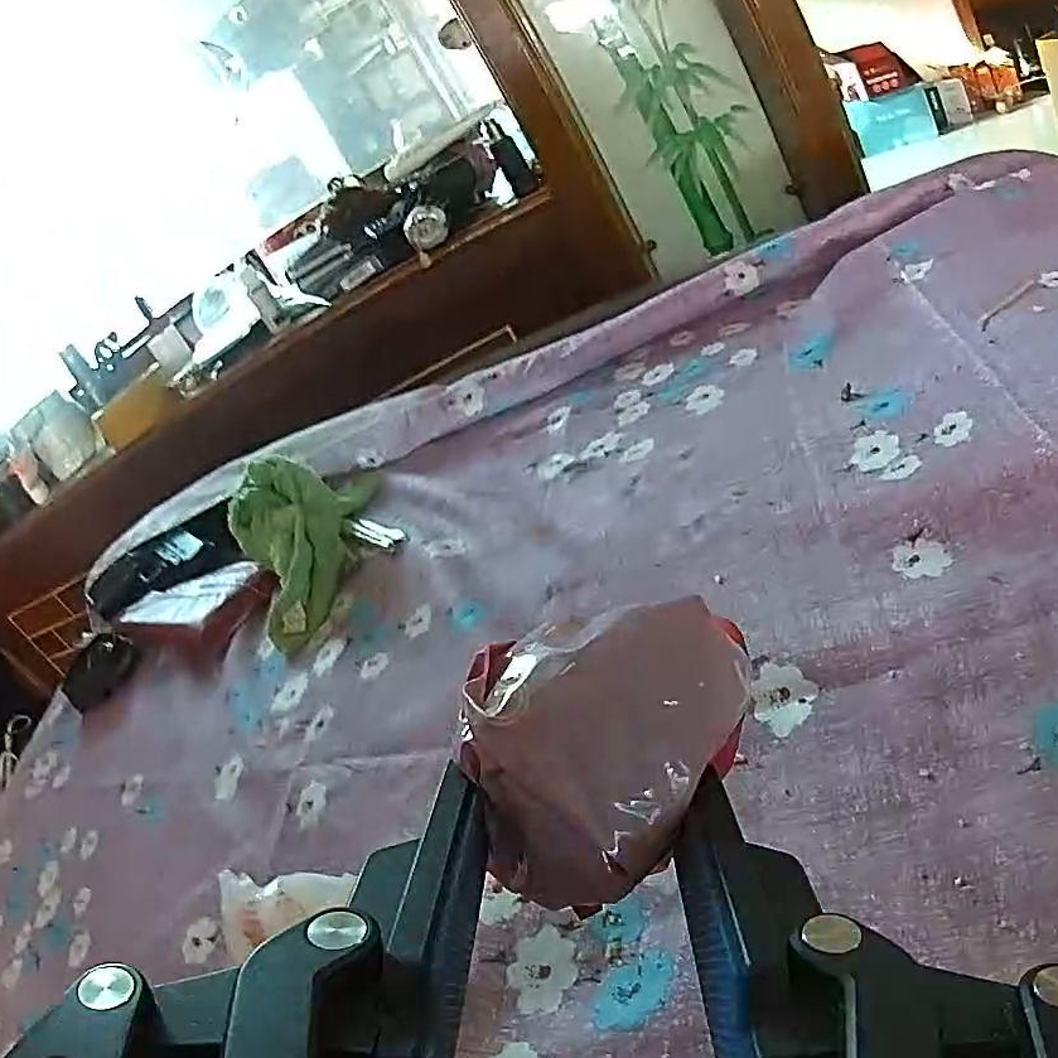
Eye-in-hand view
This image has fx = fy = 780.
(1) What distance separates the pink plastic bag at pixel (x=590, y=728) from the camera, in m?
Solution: 0.111 metres or so.
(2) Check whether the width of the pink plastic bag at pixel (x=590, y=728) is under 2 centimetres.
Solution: Nope
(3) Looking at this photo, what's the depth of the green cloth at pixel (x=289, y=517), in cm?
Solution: I'd estimate 43.8 centimetres.
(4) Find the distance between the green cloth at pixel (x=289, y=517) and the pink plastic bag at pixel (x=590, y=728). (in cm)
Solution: approx 37.5 centimetres
